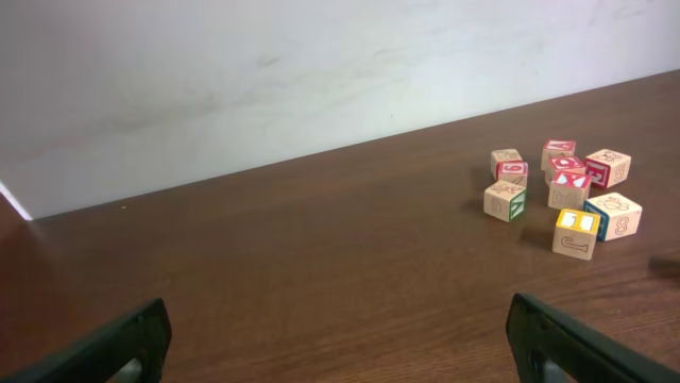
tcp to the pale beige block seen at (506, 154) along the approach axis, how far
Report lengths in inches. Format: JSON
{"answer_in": 13.5}
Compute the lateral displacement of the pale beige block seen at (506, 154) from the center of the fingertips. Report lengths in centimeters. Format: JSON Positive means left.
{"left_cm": -20.9}
